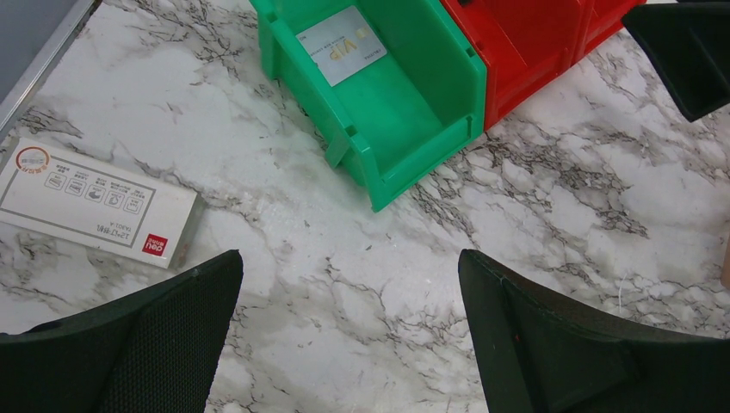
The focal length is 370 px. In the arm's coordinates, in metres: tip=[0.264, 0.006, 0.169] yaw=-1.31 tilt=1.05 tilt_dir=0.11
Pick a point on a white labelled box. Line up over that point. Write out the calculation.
White labelled box: at (95, 206)
Where the gripper would land: (309, 264)
Error right in the image ≈ -0.143 m
Error up in the image ≈ 0.036 m
Image right, in the arm's axes = (cos(yaw), sin(yaw)) = (cos(-1.31), sin(-1.31)) = (0.258, -0.966)
Image up, in the arm's axes = (-sin(yaw), cos(yaw)) = (0.966, 0.258)
Move = error right · image right + error up · image up = -0.143 · (0.258, -0.966) + 0.036 · (0.966, 0.258) = (-0.002, 0.147) m
New position = tip + move = (0.264, 0.006) + (-0.002, 0.147) = (0.262, 0.153) m
Distance to move = √((-0.002)² + 0.147²) = 0.147 m
Lined up already (within 0.02 m)? 0.147 ≥ 0.02, so no
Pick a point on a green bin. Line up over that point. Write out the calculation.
Green bin: at (413, 112)
Where the gripper would land: (309, 264)
Error right in the image ≈ 0.090 m
Error up in the image ≈ 0.136 m
Image right, in the arm's axes = (cos(yaw), sin(yaw)) = (cos(-1.31), sin(-1.31)) = (0.258, -0.966)
Image up, in the arm's axes = (-sin(yaw), cos(yaw)) = (0.966, 0.258)
Move = error right · image right + error up · image up = 0.090 · (0.258, -0.966) + 0.136 · (0.966, 0.258) = (0.155, -0.052) m
New position = tip + move = (0.264, 0.006) + (0.155, -0.052) = (0.419, -0.046) m
Distance to move = √(0.155² + (-0.052)²) = 0.163 m
Lined up already (within 0.02 m)? 0.163 ≥ 0.02, so no
